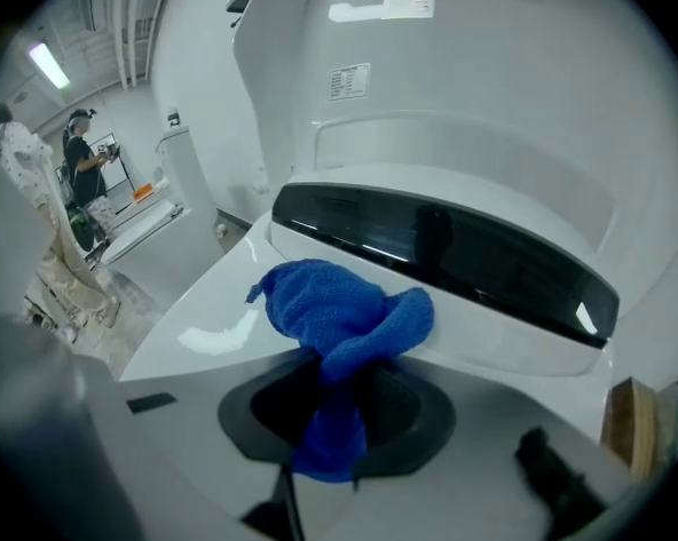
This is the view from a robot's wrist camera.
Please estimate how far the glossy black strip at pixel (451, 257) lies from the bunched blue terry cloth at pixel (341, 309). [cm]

roughly 6.7 cm

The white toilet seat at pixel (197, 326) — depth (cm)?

12.7 cm, roughly.

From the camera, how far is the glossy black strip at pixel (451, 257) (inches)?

I'd say 3.3 in.

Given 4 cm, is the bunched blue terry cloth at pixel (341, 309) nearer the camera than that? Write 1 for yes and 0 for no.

0

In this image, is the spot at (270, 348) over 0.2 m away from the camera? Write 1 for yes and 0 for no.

0

